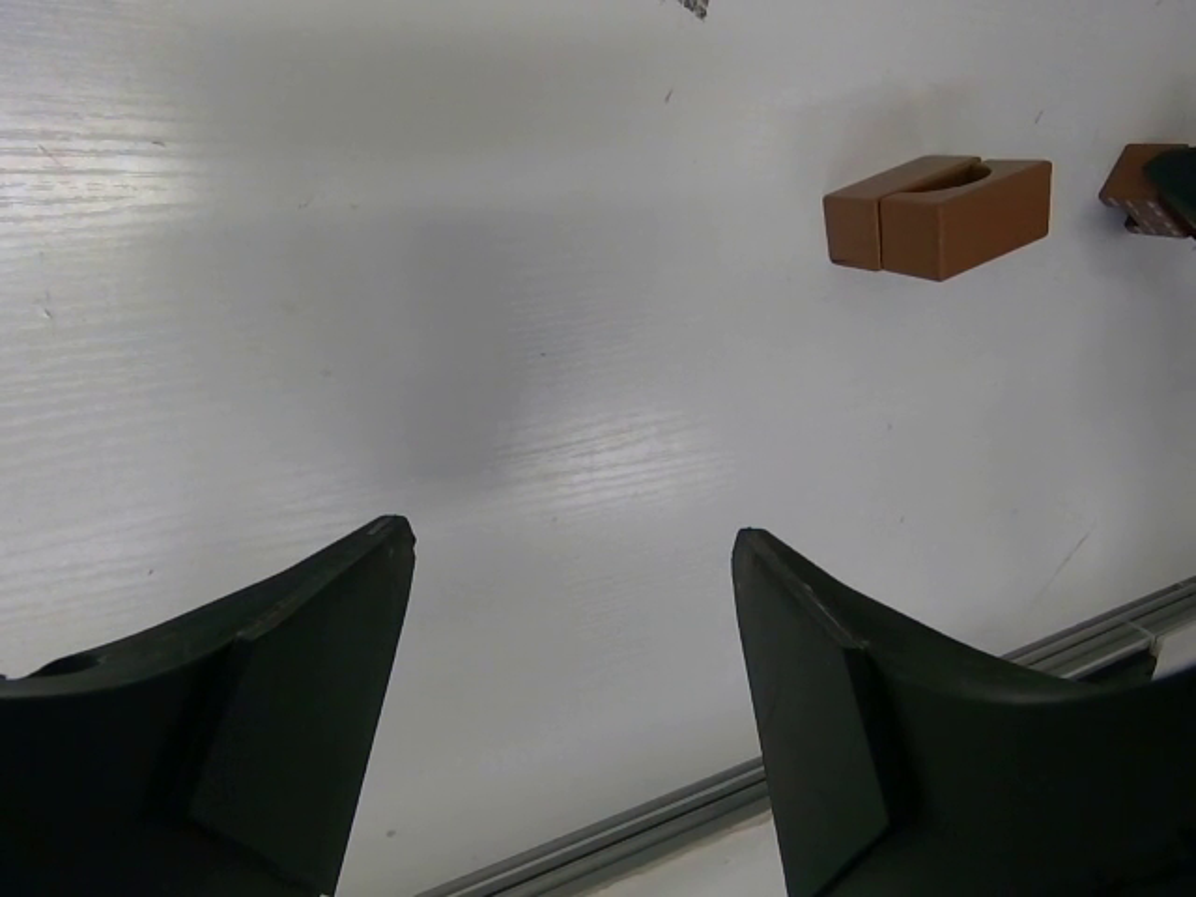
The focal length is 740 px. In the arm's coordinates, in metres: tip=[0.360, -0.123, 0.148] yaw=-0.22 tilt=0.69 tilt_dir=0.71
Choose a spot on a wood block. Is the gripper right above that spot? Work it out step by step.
Wood block: at (940, 232)
Where the gripper would land: (417, 385)
Gap right in the image ≈ 0.180 m
Gap up in the image ≈ 0.053 m
Image right, in the arm's axes = (cos(yaw), sin(yaw)) = (cos(-0.22), sin(-0.22)) = (0.976, -0.218)
Image up, in the arm's axes = (-sin(yaw), cos(yaw)) = (0.218, 0.976)
Move = gap right * image right + gap up * image up = 0.180 * (0.976, -0.218) + 0.053 * (0.218, 0.976) = (0.187, 0.012) m
Target = tip + move = (0.360, -0.123) + (0.187, 0.012) = (0.547, -0.111) m
Length of the move = sqrt(0.187^2 + 0.012^2) = 0.187 m
Lined up (within 0.02 m)? 0.187 >= 0.02, so no
